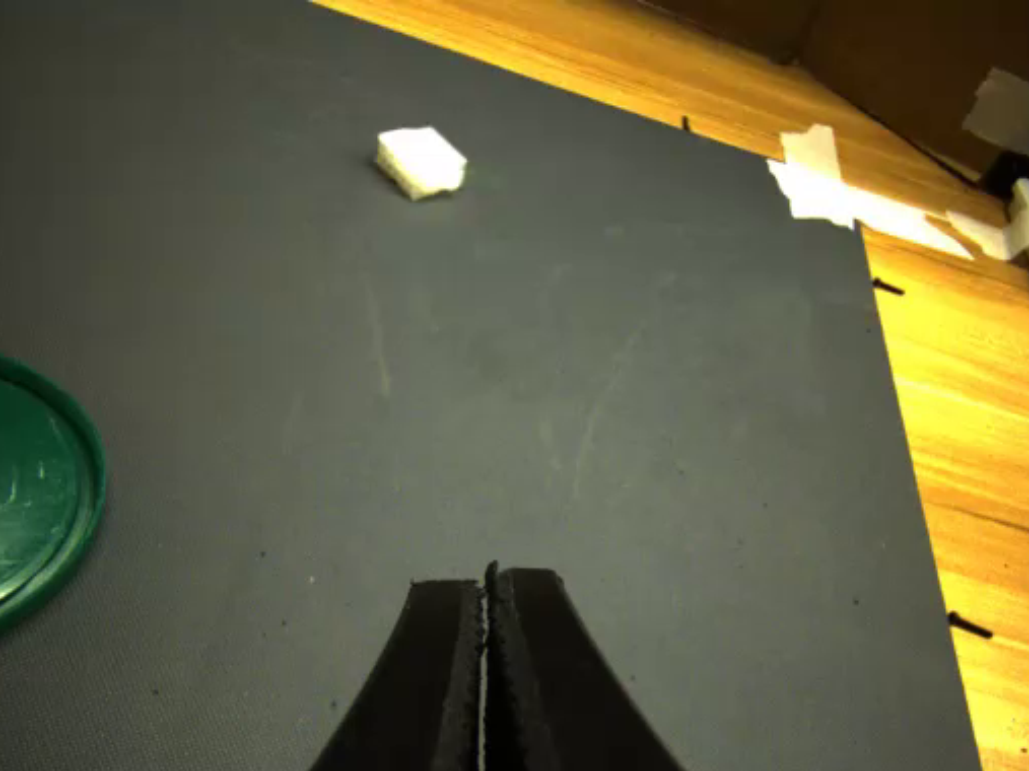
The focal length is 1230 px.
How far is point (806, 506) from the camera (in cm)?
34.7
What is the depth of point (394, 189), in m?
0.377
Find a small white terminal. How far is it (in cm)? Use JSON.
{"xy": [419, 161], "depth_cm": 37.8}
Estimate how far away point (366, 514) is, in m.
0.297
